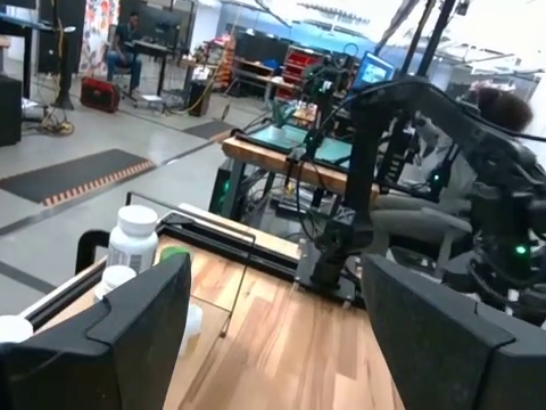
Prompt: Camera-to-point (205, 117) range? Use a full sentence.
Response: Point (205, 117) appears at a camera distance of 5.72 m.

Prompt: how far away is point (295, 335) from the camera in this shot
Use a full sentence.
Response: From where the picture was taken, point (295, 335) is about 0.62 m away.

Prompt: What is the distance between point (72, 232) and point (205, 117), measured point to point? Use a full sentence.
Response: Taking depth into account, point (72, 232) and point (205, 117) are 3.88 m apart.

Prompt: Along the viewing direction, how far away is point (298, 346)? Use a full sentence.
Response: The camera sees point (298, 346) at a depth of 0.60 m.

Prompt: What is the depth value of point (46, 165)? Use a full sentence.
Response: From the lens, point (46, 165) is about 2.92 m away.

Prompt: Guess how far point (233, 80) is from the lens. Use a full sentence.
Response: The depth of point (233, 80) is 5.32 m.

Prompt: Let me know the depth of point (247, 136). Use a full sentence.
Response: Point (247, 136) appears at a camera distance of 1.92 m.

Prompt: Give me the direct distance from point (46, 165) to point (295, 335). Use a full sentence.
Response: The distance separating point (46, 165) and point (295, 335) is roughly 3.04 m.

